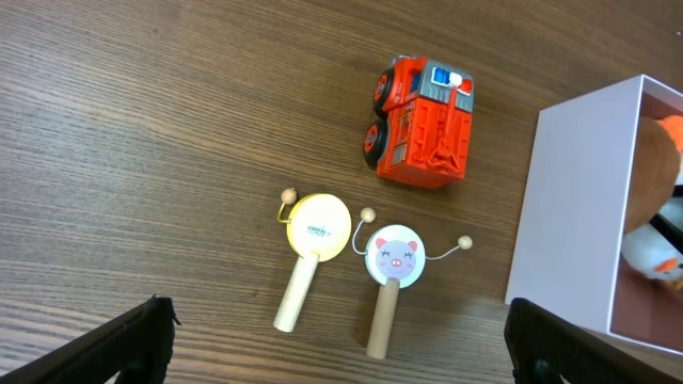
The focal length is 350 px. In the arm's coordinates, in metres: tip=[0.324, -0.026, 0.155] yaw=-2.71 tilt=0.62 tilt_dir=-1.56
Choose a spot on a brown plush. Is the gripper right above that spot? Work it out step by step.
Brown plush: pixel (657, 158)
Spot straight below the gripper: (276, 260)
Gap right in the image ≈ 0.271 m
Gap up in the image ≈ 0.079 m
Image right, in the arm's axes = (cos(yaw), sin(yaw)) = (cos(-2.71), sin(-2.71)) = (-0.908, -0.418)
Image up, in the arm's axes = (-sin(yaw), cos(yaw)) = (0.418, -0.908)
Move = gap right * image right + gap up * image up = 0.271 * (-0.908, -0.418) + 0.079 * (0.418, -0.908) = (-0.213, -0.185) m
Goal = tip + move = (0.324, -0.026) + (-0.213, -0.185) = (0.111, -0.211) m
Distance to move = sqrt((-0.213)^2 + (-0.185)^2) = 0.282 m
Lined up (within 0.02 m)? 0.282 >= 0.02, so no
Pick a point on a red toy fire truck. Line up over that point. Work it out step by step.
Red toy fire truck: pixel (416, 144)
Spot straight below the gripper: (276, 260)
Gap right in the image ≈ 0.081 m
Gap up in the image ≈ 0.080 m
Image right, in the arm's axes = (cos(yaw), sin(yaw)) = (cos(-2.71), sin(-2.71)) = (-0.908, -0.418)
Image up, in the arm's axes = (-sin(yaw), cos(yaw)) = (0.418, -0.908)
Move = gap right * image right + gap up * image up = 0.081 * (-0.908, -0.418) + 0.080 * (0.418, -0.908) = (-0.040, -0.106) m
Goal = tip + move = (0.324, -0.026) + (-0.040, -0.106) = (0.284, -0.132) m
Distance to move = sqrt((-0.040)^2 + (-0.106)^2) = 0.113 m
Already lined up (within 0.02 m)? 0.113 >= 0.02, so no
